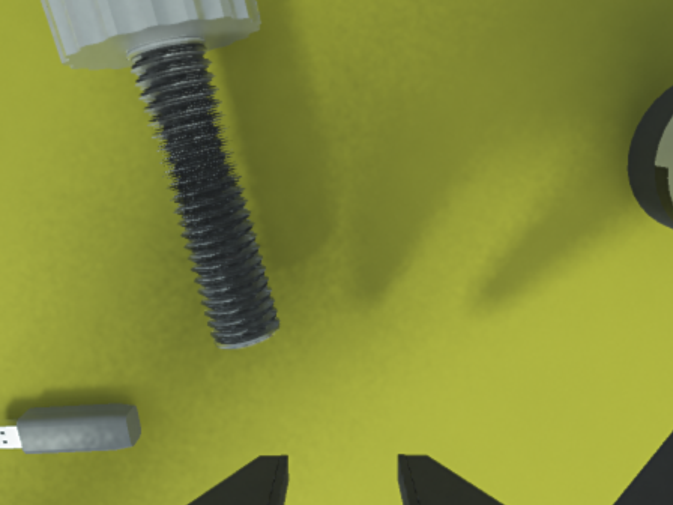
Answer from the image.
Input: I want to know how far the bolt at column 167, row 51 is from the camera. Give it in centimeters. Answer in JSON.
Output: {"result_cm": 12.6}
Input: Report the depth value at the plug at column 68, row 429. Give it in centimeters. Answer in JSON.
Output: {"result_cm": 17.6}
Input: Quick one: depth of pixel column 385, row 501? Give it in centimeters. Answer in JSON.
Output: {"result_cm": 19.3}
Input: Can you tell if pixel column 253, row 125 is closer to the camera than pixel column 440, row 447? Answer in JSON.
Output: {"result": true}
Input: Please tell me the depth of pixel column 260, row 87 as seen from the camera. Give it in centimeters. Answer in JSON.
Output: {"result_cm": 15.9}
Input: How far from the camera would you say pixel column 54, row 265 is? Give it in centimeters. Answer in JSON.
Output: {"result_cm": 17.3}
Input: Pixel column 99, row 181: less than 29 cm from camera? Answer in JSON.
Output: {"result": true}
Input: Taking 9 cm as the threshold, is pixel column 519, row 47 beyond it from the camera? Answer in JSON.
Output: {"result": true}
